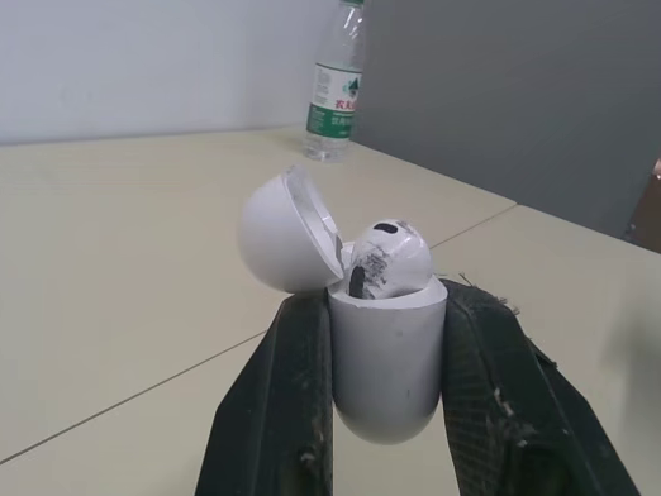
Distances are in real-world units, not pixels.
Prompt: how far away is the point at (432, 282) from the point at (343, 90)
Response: 62.1 cm

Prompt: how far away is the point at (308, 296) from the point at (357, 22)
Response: 65.1 cm

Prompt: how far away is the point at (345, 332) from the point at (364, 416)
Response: 1.6 cm

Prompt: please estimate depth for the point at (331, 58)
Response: 65.9 cm

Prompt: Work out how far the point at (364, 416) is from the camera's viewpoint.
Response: 8.3 cm

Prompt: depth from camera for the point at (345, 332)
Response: 7.9 cm

